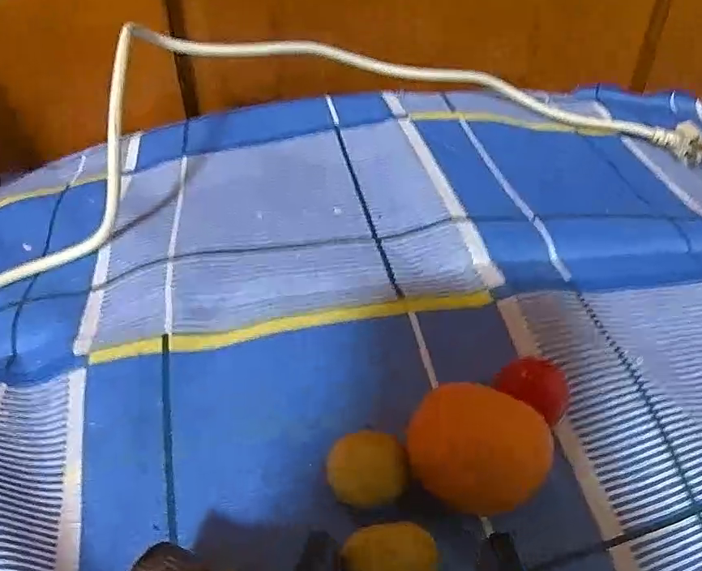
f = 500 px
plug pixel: (x=690, y=141)
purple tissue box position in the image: can't see any purple tissue box
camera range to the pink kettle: no pink kettle in view
